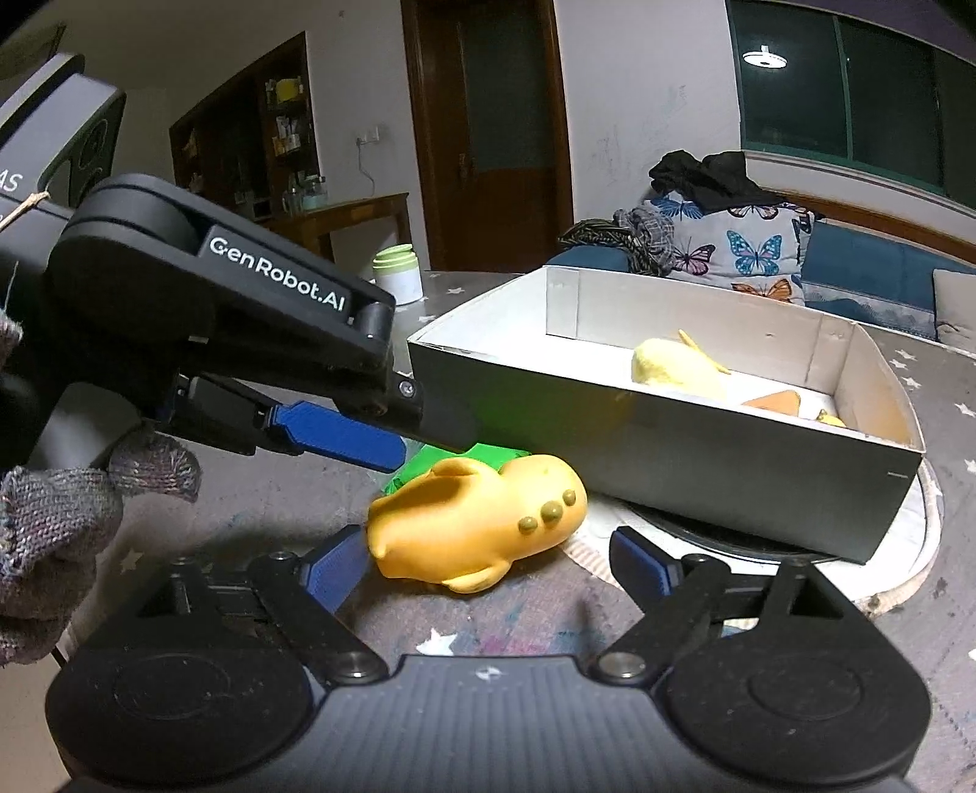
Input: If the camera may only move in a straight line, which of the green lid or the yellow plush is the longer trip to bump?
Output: the green lid
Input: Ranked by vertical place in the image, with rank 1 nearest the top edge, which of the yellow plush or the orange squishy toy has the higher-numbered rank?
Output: the orange squishy toy
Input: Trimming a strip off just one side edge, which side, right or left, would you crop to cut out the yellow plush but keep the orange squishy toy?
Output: right
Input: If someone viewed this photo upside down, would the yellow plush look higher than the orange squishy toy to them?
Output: no
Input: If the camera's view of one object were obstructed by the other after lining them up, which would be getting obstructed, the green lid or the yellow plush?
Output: the green lid
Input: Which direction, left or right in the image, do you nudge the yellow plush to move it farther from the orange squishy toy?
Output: right
